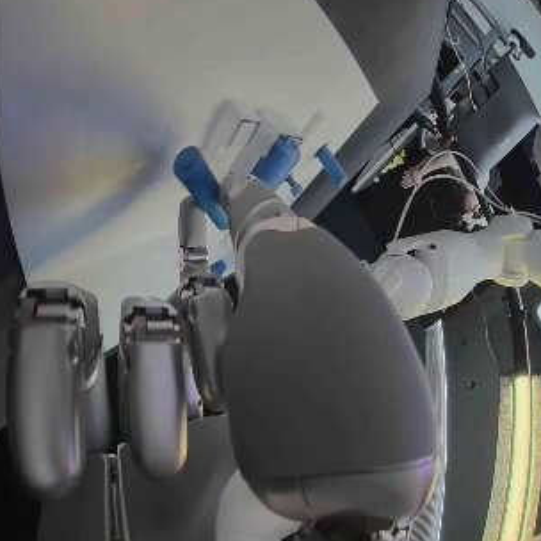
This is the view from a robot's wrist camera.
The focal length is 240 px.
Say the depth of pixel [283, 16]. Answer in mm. 95
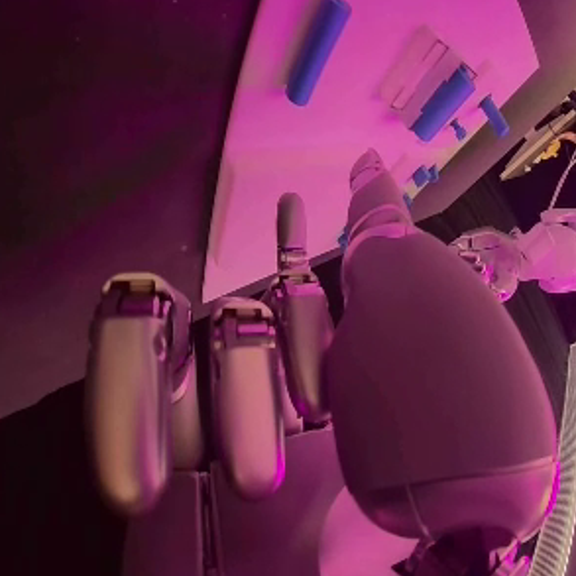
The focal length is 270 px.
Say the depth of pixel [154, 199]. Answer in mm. 165
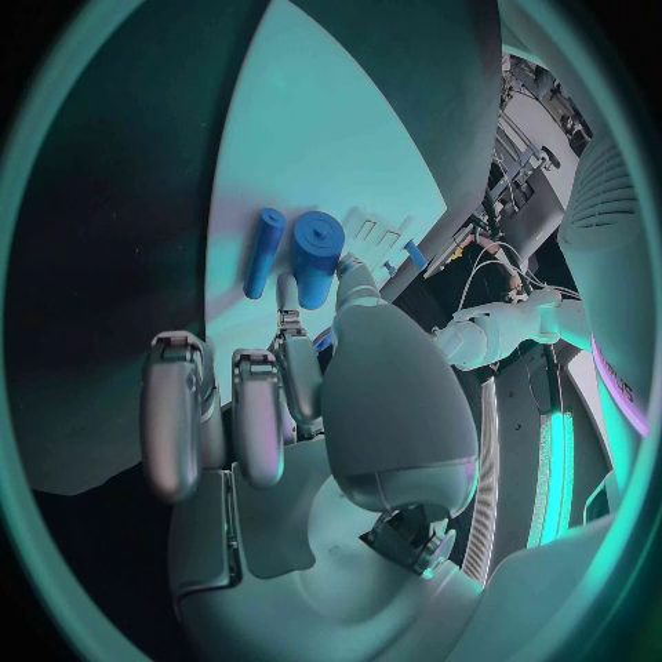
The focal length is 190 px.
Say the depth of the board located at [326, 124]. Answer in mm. 72
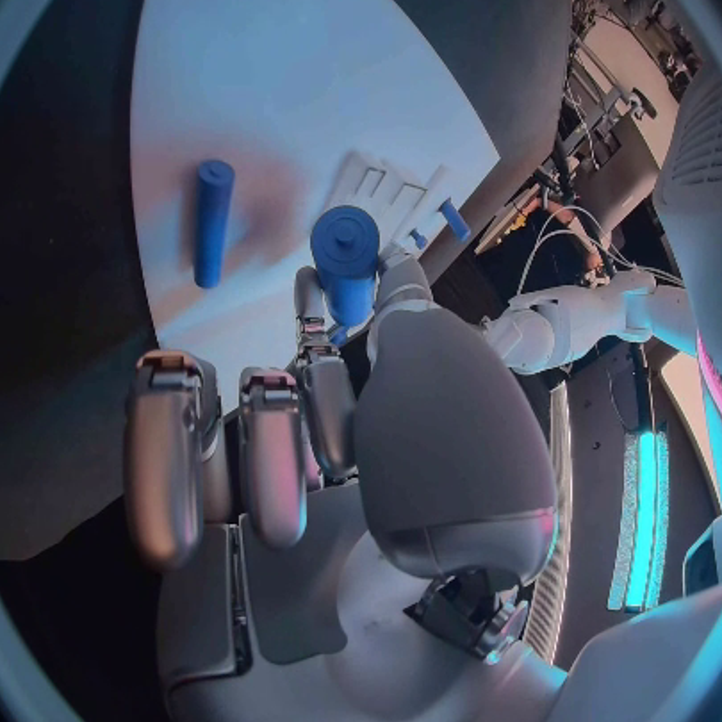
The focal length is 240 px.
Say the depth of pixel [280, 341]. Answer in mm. 262
